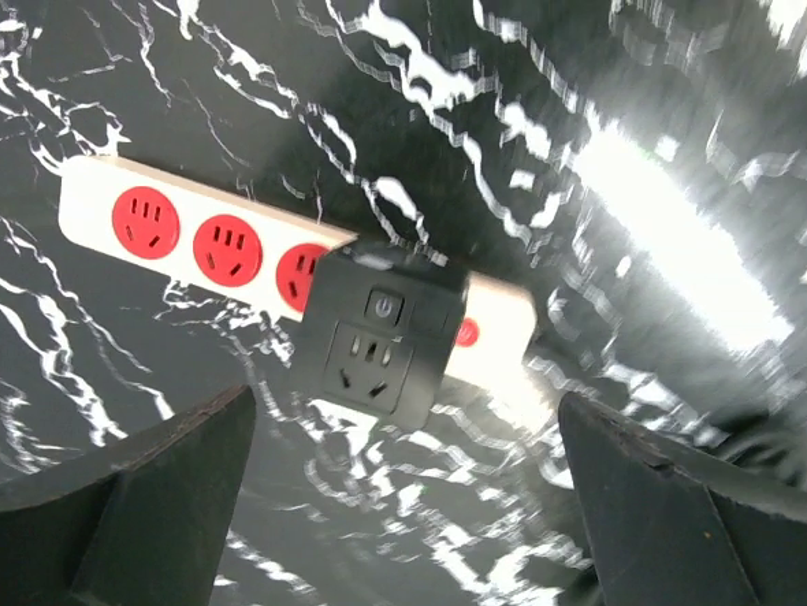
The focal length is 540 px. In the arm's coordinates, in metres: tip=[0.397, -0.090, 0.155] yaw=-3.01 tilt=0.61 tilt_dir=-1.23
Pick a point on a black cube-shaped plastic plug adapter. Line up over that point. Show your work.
Black cube-shaped plastic plug adapter: pixel (386, 308)
Going straight down, the gripper lands at: (429, 346)
Offset right in the picture ≈ -0.016 m
Offset up in the picture ≈ 0.014 m
Picture right, in the arm's axes = (cos(yaw), sin(yaw)) = (cos(-3.01), sin(-3.01)) = (-0.991, -0.131)
Picture up, in the arm's axes = (-sin(yaw), cos(yaw)) = (0.131, -0.991)
Move = offset right · picture right + offset up · picture up = -0.016 · (-0.991, -0.131) + 0.014 · (0.131, -0.991) = (0.018, -0.012) m
Goal = tip + move = (0.397, -0.090) + (0.018, -0.012) = (0.415, -0.102) m
Distance to move = √(0.018² + (-0.012)²) = 0.022 m
Lined up already (within 0.02 m)? 0.022 ≥ 0.02, so no
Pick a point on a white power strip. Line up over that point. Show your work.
White power strip: pixel (121, 204)
Going straight down, the gripper lands at: (429, 346)
Offset right in the picture ≈ -0.163 m
Offset up in the picture ≈ 0.048 m
Picture right, in the arm's axes = (cos(yaw), sin(yaw)) = (cos(-3.01), sin(-3.01)) = (-0.991, -0.131)
Picture up, in the arm's axes = (-sin(yaw), cos(yaw)) = (0.131, -0.991)
Move = offset right · picture right + offset up · picture up = -0.163 · (-0.991, -0.131) + 0.048 · (0.131, -0.991) = (0.168, -0.026) m
Goal = tip + move = (0.397, -0.090) + (0.168, -0.026) = (0.565, -0.116) m
Distance to move = √(0.168² + (-0.026)²) = 0.170 m
Lined up already (within 0.02 m)? 0.170 ≥ 0.02, so no
